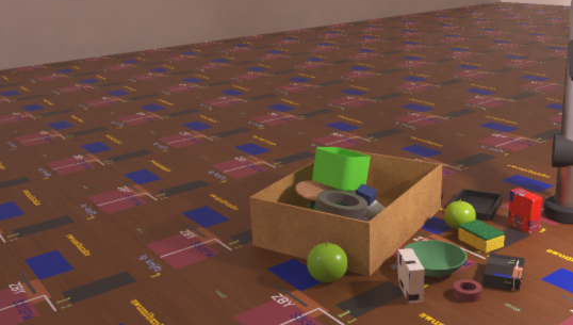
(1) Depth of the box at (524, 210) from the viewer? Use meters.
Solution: 1.5m
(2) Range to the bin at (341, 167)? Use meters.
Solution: 1.5m
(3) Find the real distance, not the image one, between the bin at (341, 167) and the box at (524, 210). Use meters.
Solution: 0.4m
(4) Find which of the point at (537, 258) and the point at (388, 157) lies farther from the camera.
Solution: The point at (388, 157)
